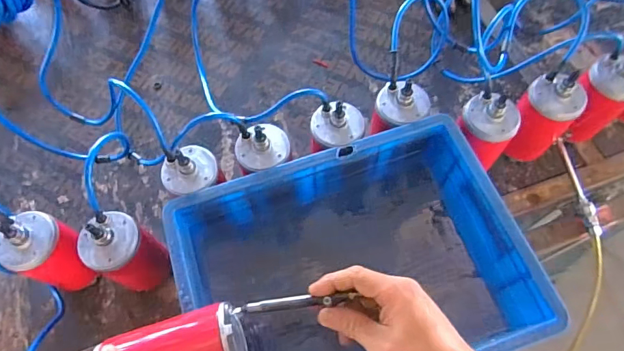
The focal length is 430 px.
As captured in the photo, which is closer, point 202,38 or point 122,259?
point 122,259

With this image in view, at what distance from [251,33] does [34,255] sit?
1.744 ft

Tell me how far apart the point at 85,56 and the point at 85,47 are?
0.021 meters

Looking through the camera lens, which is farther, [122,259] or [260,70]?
[260,70]

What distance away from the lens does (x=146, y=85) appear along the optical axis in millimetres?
776

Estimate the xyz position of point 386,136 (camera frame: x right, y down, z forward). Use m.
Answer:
(0.100, -0.053, 0.572)

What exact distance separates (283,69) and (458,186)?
15.34 inches

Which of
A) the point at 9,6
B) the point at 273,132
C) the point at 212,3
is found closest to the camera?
the point at 9,6

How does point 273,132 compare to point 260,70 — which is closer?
point 273,132

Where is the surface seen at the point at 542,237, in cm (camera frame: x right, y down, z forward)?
(35.1, 9.4, 65.5)

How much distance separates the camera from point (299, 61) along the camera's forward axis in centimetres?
80.2

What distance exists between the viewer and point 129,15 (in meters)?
0.849

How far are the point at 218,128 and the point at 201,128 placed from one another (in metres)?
0.028

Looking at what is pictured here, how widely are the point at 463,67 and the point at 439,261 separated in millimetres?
523

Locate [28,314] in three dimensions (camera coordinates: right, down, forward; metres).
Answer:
(-0.410, 0.201, 0.613)

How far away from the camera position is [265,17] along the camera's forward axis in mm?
841

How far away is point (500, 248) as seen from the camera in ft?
1.749

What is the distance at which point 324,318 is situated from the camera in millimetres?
391

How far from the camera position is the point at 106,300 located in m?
0.618

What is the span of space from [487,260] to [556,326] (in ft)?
0.417

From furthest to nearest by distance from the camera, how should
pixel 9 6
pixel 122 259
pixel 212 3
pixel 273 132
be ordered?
pixel 212 3 → pixel 273 132 → pixel 122 259 → pixel 9 6

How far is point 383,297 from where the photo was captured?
0.373 meters

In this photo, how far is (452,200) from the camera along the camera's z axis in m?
0.620
